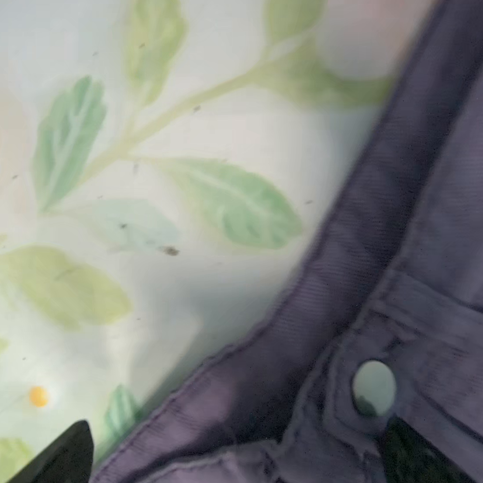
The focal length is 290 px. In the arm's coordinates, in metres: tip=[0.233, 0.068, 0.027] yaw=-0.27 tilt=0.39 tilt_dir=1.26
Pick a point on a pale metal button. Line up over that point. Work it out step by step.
Pale metal button: at (374, 387)
Going straight down, the gripper lands at: (231, 400)
Error right in the image ≈ 0.050 m
Error up in the image ≈ 0.009 m
Image right, in the arm's axes = (cos(yaw), sin(yaw)) = (cos(-0.27), sin(-0.27)) = (0.964, -0.267)
Image up, in the arm's axes = (-sin(yaw), cos(yaw)) = (0.267, 0.964)
Move = error right × image right + error up × image up = 0.050 × (0.964, -0.267) + 0.009 × (0.267, 0.964) = (0.051, -0.005) m
Target = tip + move = (0.233, 0.068) + (0.051, -0.005) = (0.284, 0.063) m
Distance to move = √(0.051² + (-0.005)²) = 0.051 m
Lined up before the move (within 0.02 m)? 0.051 ≥ 0.02, so no
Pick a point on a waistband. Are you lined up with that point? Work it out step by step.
Waistband: at (349, 229)
Going straight down, the gripper lands at: (231, 400)
Error right in the image ≈ 0.044 m
Error up in the image ≈ 0.060 m
Image right, in the arm's axes = (cos(yaw), sin(yaw)) = (cos(-0.27), sin(-0.27)) = (0.964, -0.267)
Image up, in the arm's axes = (-sin(yaw), cos(yaw)) = (0.267, 0.964)
Move = error right × image right + error up × image up = 0.044 × (0.964, -0.267) + 0.060 × (0.267, 0.964) = (0.058, 0.046) m
Target = tip + move = (0.233, 0.068) + (0.058, 0.046) = (0.291, 0.114) m
Distance to move = √(0.058² + 0.046²) = 0.074 m
Lined up (within 0.02 m)? 0.074 ≥ 0.02, so no
